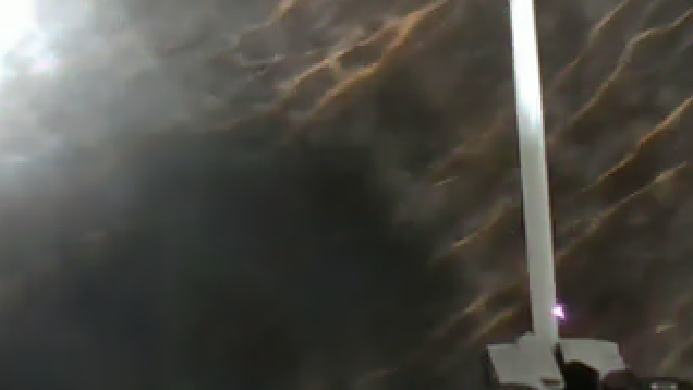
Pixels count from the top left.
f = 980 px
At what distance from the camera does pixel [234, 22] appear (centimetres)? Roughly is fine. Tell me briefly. Looking through the camera, pixel [234, 22] is about 44 cm away.
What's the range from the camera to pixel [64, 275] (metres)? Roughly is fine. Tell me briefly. From the lens, pixel [64, 275] is about 0.44 m away.
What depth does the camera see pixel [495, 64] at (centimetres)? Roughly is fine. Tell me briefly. The camera sees pixel [495, 64] at a depth of 49 cm.
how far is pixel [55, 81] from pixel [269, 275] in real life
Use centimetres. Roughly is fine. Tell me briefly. The direct distance between pixel [269, 275] and pixel [55, 81] works out to 13 cm.
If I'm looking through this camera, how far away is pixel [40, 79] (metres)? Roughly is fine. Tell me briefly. In this image, the depth of pixel [40, 79] is roughly 0.42 m.
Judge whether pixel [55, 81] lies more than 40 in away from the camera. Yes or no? no
